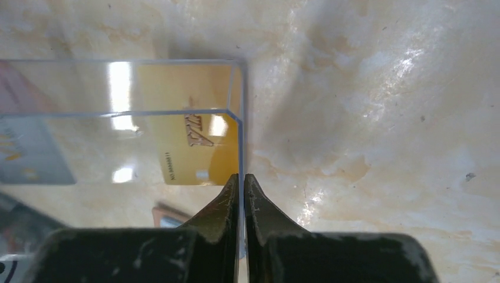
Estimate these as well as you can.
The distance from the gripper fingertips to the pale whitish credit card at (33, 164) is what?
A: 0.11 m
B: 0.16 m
B
